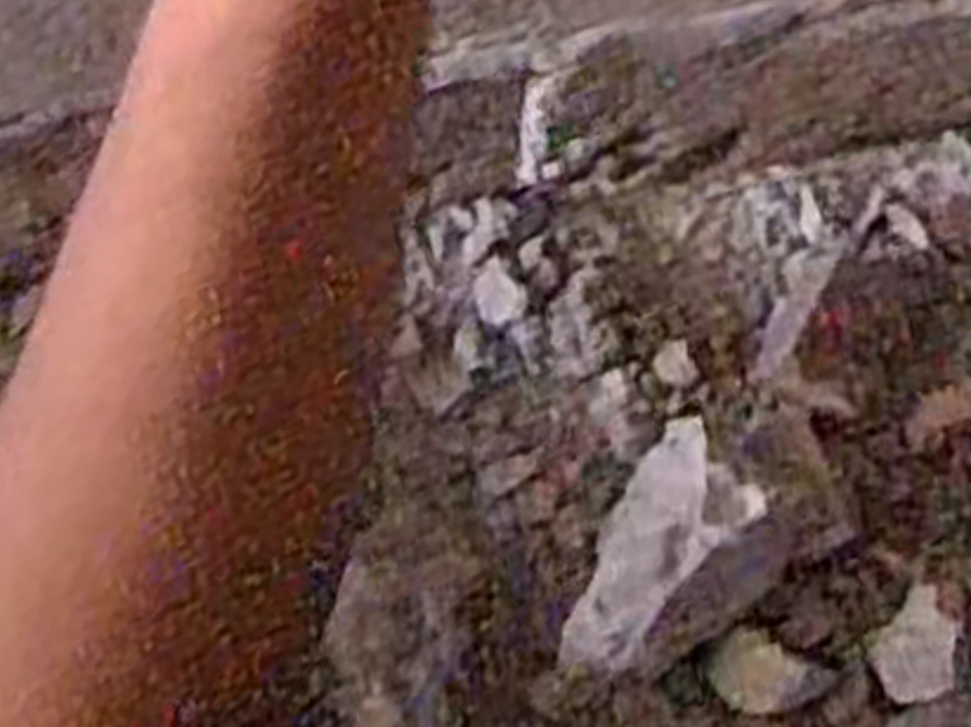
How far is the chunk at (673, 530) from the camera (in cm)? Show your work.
Edge pixels: (702, 419), (561, 667)
Real size ~ 11.7 cm
Size in pixels = sqrt((702 - 561)**2 + (667 - 419)**2) = 285 px
Focal length ~ 1780 px
Distance from the camera = focal length * real size / size in pixels = 1780 * 11.7 / 285 = 73.1 cm
